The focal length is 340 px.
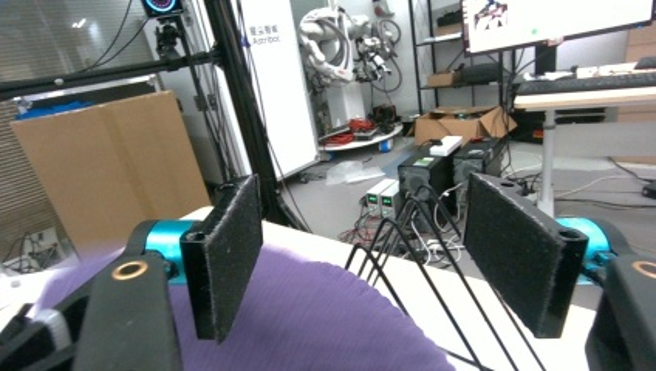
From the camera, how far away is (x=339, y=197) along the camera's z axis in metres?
2.319

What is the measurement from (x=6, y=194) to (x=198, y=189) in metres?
1.226

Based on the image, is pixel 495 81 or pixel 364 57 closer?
pixel 495 81

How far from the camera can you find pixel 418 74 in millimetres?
2940

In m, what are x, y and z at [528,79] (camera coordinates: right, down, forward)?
(0.826, -0.435, 1.379)

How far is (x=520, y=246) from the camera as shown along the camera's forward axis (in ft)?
0.257

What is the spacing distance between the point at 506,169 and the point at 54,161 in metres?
2.445

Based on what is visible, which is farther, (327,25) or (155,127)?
(327,25)

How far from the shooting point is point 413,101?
10.822ft

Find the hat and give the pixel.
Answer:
(310, 317)

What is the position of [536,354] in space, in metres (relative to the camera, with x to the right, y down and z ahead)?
(0.186, 0.152, 0.298)

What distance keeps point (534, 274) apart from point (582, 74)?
1.573m

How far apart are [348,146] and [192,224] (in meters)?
2.884

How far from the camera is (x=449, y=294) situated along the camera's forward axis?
39.1cm

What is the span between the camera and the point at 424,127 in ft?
8.446

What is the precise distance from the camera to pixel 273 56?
7.525 feet

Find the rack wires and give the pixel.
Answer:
[418,232]

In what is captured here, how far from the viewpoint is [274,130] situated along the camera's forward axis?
238.3 centimetres

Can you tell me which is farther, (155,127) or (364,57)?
(364,57)
